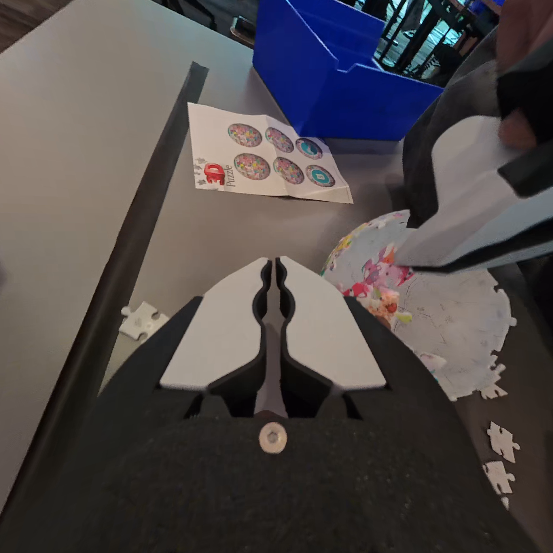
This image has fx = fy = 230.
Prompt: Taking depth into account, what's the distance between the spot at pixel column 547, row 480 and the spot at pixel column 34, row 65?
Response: Somewhere around 67.1cm.

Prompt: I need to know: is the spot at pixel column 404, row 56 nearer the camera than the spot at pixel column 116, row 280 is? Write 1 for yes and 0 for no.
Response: 0

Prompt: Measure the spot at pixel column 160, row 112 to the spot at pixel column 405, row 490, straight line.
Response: Straight line: 36.6cm.

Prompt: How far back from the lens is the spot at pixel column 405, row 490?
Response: Maybe 4.2cm.

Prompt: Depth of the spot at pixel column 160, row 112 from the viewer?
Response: 27.4cm.

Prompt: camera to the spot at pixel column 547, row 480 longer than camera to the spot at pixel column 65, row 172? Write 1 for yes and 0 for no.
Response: 1

